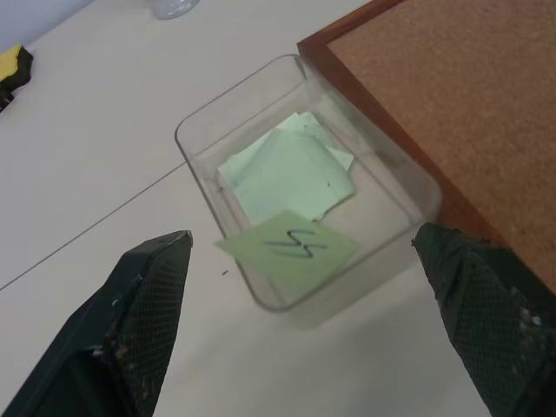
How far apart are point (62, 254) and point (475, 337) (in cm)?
30.8

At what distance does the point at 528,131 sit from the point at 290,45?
0.675 feet

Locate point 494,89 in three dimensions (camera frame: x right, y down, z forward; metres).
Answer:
(0.138, -0.077, 0.215)

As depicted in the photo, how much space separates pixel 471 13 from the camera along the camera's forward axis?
0.250 meters

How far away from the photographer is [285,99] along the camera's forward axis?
0.284 metres

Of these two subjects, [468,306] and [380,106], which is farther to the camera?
[380,106]

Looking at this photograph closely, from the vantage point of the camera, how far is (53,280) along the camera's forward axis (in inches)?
10.82

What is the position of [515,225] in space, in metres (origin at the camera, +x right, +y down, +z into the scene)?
(0.124, 0.008, 0.178)

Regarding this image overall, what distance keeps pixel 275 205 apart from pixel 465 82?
0.495 ft

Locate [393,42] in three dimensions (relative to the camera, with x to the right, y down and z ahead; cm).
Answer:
(8.9, -13.1, 26.4)

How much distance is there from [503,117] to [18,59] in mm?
589

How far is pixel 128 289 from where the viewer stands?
0.213 feet

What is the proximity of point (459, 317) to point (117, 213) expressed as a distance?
0.890 ft

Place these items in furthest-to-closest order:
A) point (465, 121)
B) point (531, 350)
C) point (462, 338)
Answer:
1. point (465, 121)
2. point (462, 338)
3. point (531, 350)

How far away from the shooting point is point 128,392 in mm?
61

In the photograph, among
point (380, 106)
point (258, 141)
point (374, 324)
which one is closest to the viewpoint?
point (374, 324)

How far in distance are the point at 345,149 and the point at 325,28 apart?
0.127 m

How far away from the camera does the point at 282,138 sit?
0.834 ft

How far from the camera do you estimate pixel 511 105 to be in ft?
0.680

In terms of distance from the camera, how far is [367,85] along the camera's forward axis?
254 mm

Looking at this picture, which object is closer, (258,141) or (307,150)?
(307,150)

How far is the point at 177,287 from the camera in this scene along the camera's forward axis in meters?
0.090

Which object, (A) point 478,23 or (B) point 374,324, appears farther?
(A) point 478,23
